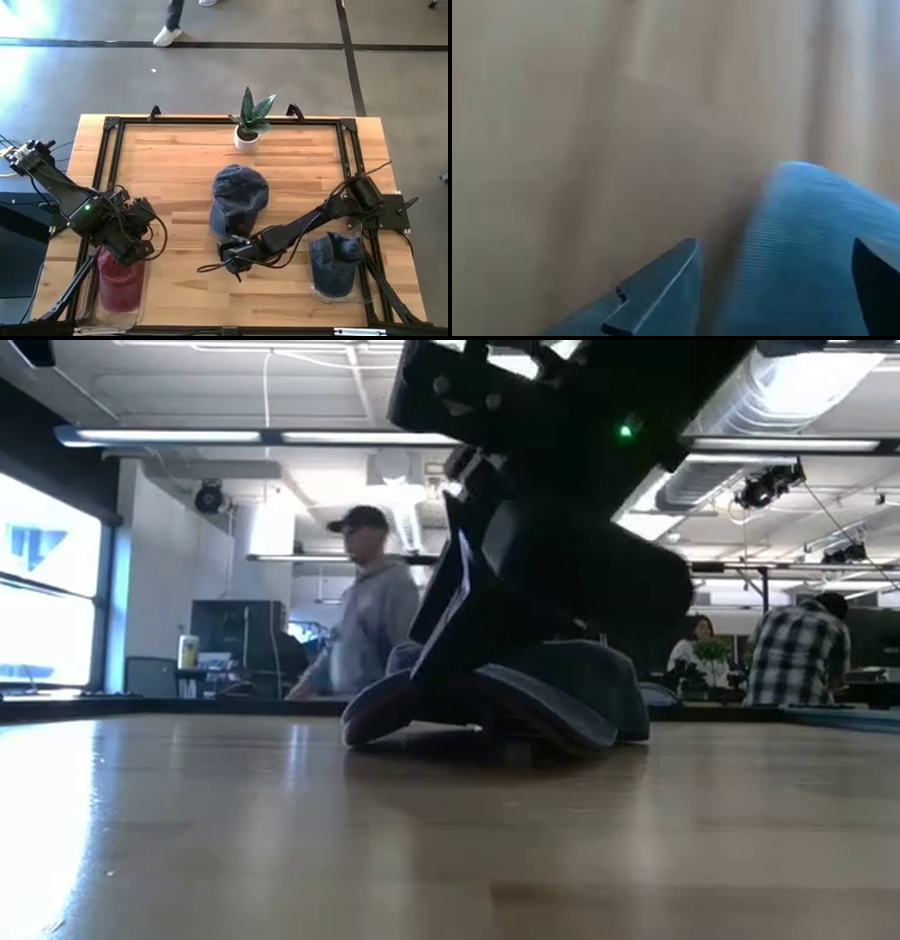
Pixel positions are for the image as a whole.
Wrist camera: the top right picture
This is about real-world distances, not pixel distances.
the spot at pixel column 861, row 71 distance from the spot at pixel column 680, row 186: 13.5 cm
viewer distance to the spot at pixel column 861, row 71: 21.5 cm
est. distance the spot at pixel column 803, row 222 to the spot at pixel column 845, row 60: 11.5 cm
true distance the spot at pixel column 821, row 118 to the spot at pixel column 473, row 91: 14.7 cm
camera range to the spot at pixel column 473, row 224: 12.6 cm
